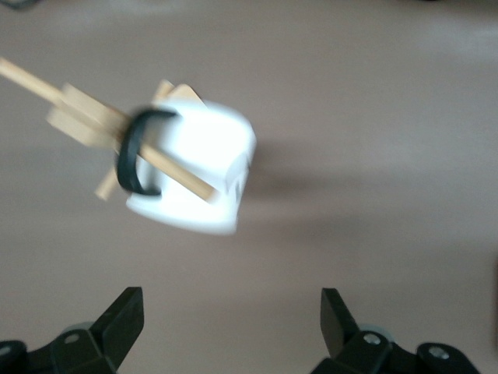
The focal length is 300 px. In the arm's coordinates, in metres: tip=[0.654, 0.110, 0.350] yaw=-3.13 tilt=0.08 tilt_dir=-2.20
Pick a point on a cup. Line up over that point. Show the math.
Cup: at (199, 167)
Going straight down, the gripper lands at: (236, 221)
Error right in the picture ≈ -0.023 m
Error up in the picture ≈ 0.078 m
Picture right, in the arm's axes = (cos(yaw), sin(yaw)) = (cos(-3.13), sin(-3.13)) = (-1.000, -0.012)
Picture up, in the arm's axes = (-sin(yaw), cos(yaw)) = (0.012, -1.000)
Move = error right × picture right + error up × picture up = -0.023 × (-1.000, -0.012) + 0.078 × (0.012, -1.000) = (0.024, -0.078) m
New position = tip + move = (0.654, 0.110) + (0.024, -0.078) = (0.678, 0.032) m
Distance to move = √(0.024² + (-0.078)²) = 0.082 m
Already lined up (within 0.02 m)? 0.082 ≥ 0.02, so no
